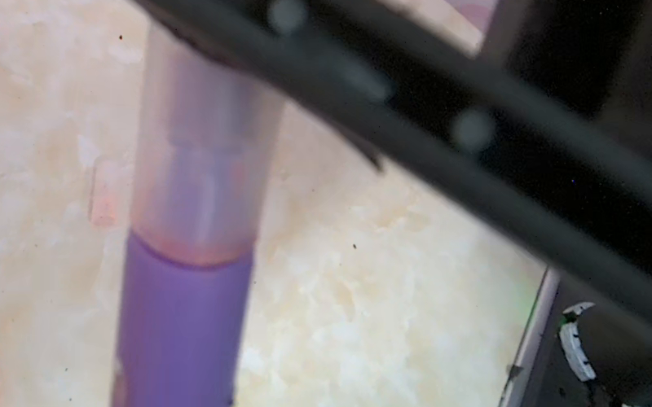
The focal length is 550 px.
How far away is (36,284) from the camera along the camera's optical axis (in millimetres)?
260

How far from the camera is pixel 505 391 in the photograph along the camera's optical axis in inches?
16.30

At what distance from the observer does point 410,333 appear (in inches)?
15.48

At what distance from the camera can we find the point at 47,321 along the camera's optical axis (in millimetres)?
256

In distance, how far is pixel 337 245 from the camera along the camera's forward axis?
15.43 inches

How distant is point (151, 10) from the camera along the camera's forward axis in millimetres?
44

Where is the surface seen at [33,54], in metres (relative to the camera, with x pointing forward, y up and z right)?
(0.317, 0.091, -0.187)

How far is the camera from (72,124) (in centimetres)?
31.3

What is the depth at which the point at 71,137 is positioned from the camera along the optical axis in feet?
1.008

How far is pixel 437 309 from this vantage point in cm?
41.6

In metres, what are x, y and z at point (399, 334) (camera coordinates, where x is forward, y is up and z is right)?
(0.387, -0.076, 0.040)

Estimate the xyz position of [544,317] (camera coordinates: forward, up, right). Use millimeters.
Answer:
(467, -72, 141)
